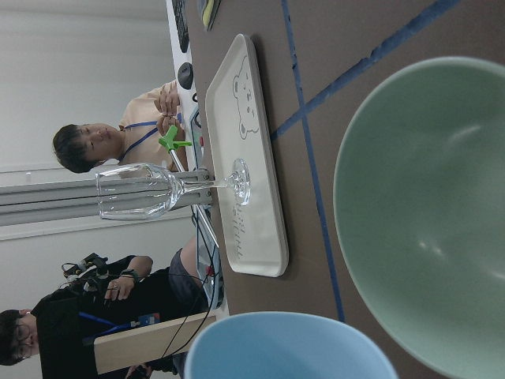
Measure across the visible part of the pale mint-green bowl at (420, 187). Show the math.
Physical size ~ 13.5 cm
Opposite edges: (419, 62), (419, 359)
Apparent size = 359 - 62 = 297 px
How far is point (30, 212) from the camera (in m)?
0.605
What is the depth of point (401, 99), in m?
0.176
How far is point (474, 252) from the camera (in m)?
0.186
